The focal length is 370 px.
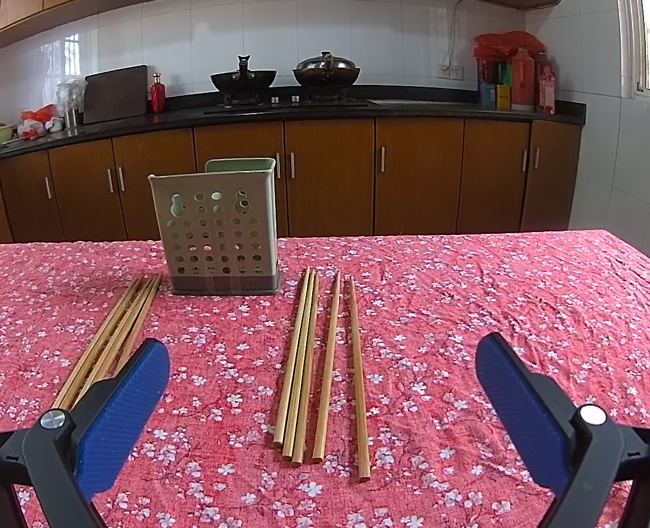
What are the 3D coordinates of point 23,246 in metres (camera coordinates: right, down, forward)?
(-0.562, -0.018, 0.520)

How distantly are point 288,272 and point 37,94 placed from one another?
93.38 inches

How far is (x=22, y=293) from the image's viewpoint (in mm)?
388

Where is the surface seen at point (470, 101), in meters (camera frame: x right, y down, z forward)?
(0.887, -0.966, 1.951)

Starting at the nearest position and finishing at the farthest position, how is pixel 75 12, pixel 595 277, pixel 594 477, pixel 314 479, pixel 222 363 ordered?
pixel 594 477 → pixel 314 479 → pixel 222 363 → pixel 595 277 → pixel 75 12

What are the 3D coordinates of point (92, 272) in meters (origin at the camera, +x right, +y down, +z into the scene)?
(-0.329, 0.019, 0.450)

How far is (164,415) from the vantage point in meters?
0.250

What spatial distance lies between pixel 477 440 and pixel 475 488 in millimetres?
41

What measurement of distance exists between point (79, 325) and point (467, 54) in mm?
2285

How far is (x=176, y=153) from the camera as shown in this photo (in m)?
1.403

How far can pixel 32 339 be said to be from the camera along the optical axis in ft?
1.005

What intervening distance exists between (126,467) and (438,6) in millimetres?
2349

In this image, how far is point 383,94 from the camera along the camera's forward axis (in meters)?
1.912

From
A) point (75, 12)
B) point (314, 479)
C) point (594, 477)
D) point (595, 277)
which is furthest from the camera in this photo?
point (75, 12)

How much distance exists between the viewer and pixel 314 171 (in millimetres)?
1510

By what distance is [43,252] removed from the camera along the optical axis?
1.647 feet

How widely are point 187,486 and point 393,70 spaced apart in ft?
6.948

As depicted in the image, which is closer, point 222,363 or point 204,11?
point 222,363

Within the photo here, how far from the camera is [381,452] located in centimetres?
22.8

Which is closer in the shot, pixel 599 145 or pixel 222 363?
pixel 222 363

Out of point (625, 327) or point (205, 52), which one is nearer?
point (625, 327)

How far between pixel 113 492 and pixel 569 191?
2.166m

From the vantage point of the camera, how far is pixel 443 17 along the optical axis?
172.5cm
